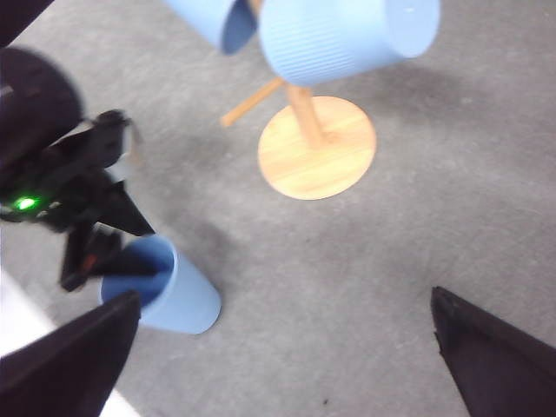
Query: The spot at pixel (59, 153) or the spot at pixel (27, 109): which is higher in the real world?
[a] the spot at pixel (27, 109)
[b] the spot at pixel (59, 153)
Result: [a]
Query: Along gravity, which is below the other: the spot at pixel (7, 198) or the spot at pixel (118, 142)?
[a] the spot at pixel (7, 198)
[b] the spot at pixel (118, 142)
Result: [b]
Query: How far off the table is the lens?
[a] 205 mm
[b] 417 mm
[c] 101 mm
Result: [b]
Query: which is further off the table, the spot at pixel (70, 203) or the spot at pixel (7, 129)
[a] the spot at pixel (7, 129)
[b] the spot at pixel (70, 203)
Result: [a]
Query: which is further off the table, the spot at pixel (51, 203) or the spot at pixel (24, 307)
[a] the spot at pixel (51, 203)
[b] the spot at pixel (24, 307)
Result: [a]
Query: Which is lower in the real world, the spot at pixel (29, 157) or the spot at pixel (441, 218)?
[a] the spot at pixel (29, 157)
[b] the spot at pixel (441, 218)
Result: [b]
